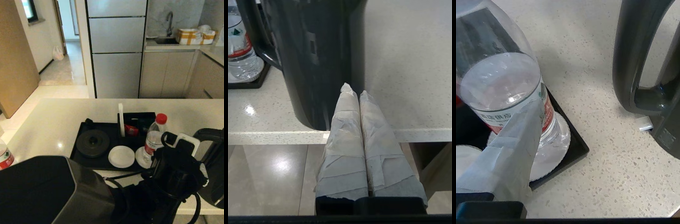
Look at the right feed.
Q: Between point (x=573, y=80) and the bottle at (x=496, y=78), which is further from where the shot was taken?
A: point (x=573, y=80)
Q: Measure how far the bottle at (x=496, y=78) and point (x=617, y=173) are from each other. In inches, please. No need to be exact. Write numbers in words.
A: seven inches
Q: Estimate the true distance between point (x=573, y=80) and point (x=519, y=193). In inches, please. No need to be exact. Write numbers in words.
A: ten inches
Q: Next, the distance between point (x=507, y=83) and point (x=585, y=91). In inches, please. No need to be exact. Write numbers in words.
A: seven inches
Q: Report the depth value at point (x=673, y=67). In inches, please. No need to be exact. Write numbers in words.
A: seven inches
